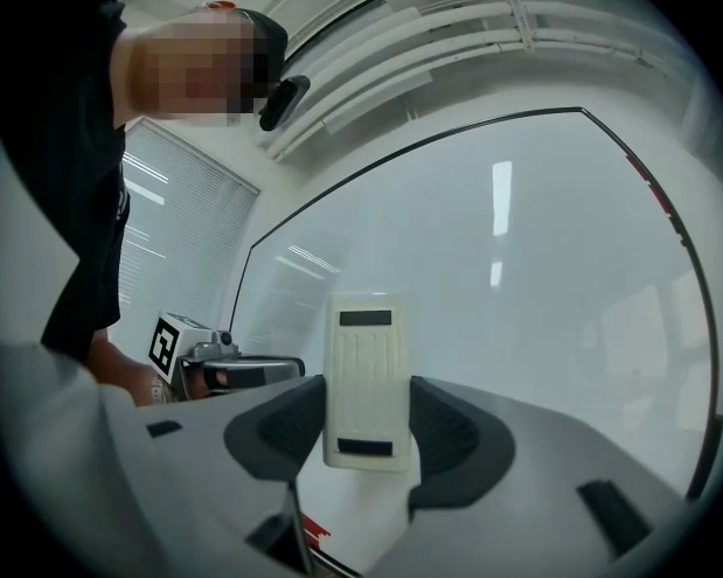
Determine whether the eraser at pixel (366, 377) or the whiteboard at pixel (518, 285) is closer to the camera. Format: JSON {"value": "eraser"}
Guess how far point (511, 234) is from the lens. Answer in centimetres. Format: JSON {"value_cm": 18.5}
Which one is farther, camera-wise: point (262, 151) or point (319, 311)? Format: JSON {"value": "point (262, 151)"}
